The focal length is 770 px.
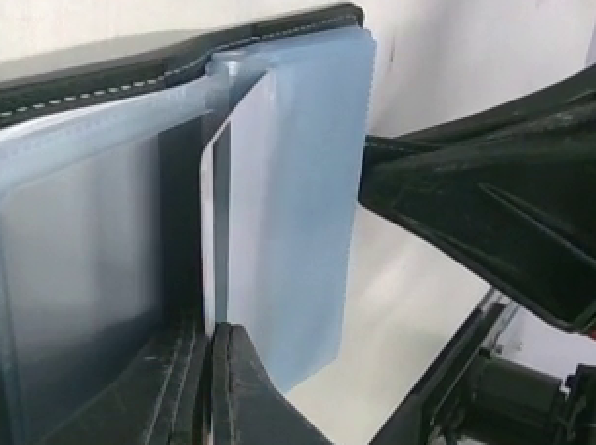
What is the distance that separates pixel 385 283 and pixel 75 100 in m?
0.220

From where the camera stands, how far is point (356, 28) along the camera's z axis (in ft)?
0.688

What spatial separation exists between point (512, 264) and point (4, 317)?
0.172m

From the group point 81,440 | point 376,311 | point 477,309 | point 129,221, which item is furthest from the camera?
point 477,309

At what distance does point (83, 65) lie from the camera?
4.95 inches

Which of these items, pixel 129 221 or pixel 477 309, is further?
pixel 477 309

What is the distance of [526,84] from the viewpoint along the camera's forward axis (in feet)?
1.593

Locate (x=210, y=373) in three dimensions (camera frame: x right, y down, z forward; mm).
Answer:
(-13, 22, 111)

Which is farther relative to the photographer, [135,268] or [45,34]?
[135,268]

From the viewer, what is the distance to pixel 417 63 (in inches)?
11.13

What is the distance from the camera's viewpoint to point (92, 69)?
0.414ft

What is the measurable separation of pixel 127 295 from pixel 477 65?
0.265 metres

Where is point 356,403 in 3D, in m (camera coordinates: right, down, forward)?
(0.025, 0.079, 0.333)

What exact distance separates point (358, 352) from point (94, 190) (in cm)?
20.7

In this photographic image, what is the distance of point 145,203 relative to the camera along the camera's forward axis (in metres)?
0.140

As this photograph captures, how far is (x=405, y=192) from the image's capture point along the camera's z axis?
23.9 centimetres

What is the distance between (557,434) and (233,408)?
464 mm

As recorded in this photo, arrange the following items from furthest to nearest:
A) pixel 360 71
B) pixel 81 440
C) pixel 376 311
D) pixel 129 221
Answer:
pixel 376 311 → pixel 360 71 → pixel 129 221 → pixel 81 440

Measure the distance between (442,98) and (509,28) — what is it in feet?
0.336

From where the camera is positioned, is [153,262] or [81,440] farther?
[153,262]

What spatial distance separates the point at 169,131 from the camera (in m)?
0.141

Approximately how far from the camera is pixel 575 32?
601mm

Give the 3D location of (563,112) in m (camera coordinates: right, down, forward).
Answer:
(0.079, -0.033, 0.236)
